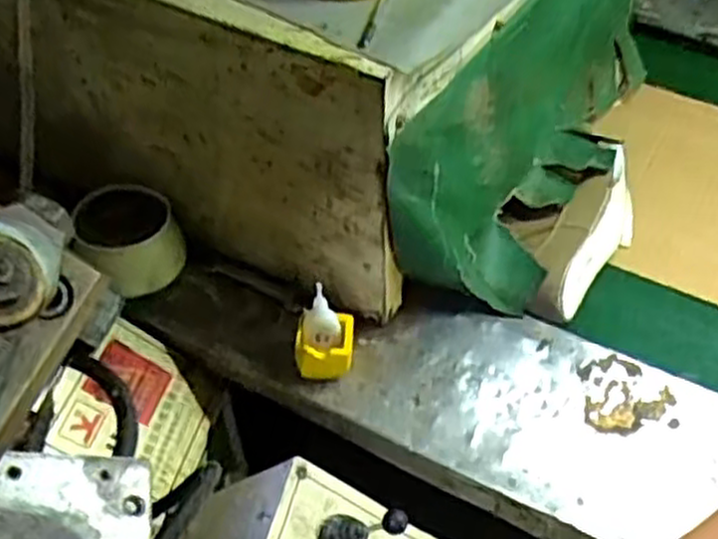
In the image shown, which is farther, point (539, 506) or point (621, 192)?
point (621, 192)

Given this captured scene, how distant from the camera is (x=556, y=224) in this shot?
99.4cm

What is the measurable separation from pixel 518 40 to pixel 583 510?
0.529 m

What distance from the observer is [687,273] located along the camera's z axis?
105.9 cm

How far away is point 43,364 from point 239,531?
38.4 cm

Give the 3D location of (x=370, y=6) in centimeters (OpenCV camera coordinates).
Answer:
(1.2, -24.8, 76.8)

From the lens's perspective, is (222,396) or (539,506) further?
(222,396)

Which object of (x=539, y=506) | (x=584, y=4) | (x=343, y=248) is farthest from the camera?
(x=584, y=4)

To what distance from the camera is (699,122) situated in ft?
4.189

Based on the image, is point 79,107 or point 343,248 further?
point 79,107

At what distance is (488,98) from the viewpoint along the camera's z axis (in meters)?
0.922

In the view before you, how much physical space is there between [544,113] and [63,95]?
1.915 feet

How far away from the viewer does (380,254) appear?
2.786 ft

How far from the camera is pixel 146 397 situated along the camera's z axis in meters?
0.918

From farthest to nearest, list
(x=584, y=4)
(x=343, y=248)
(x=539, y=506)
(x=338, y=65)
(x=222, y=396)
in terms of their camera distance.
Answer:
(x=584, y=4) → (x=222, y=396) → (x=343, y=248) → (x=539, y=506) → (x=338, y=65)

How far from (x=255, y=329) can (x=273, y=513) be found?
320 millimetres

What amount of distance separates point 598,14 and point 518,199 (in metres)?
0.365

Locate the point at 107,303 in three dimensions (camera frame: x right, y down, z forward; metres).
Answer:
(-0.132, 0.019, 0.442)

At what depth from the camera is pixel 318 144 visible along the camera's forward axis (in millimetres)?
794

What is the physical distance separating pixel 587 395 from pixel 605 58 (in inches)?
25.70

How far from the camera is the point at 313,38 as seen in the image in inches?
29.05

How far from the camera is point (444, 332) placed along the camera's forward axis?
0.934 metres

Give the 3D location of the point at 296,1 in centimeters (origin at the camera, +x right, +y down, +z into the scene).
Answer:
(-5.7, -25.6, 78.4)
